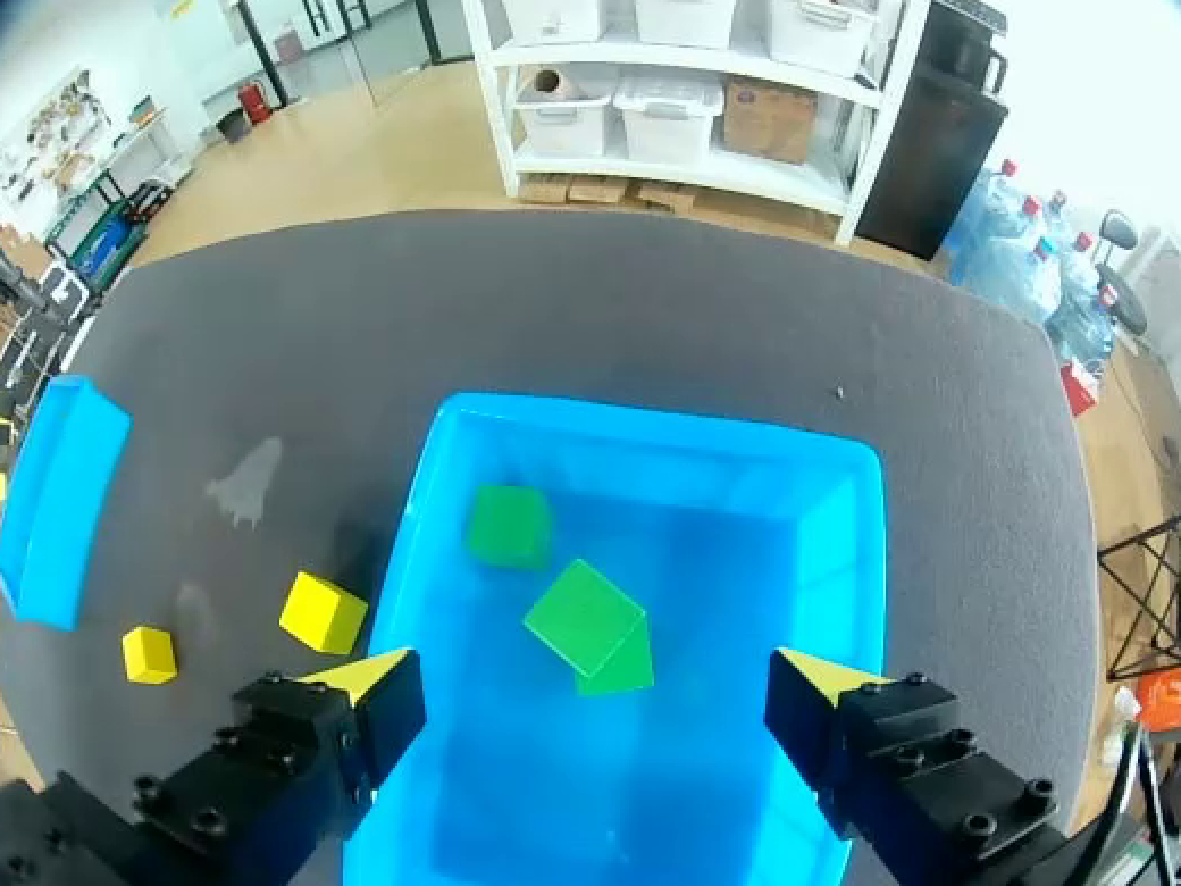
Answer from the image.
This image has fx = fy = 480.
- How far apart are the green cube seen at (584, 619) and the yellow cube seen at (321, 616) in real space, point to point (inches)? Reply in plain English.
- The straight-line distance between the green cube seen at (584, 619) and the yellow cube seen at (321, 616) is 5.3 inches.
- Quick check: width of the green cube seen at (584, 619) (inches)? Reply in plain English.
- The span of the green cube seen at (584, 619) from edge to edge is 1.1 inches.
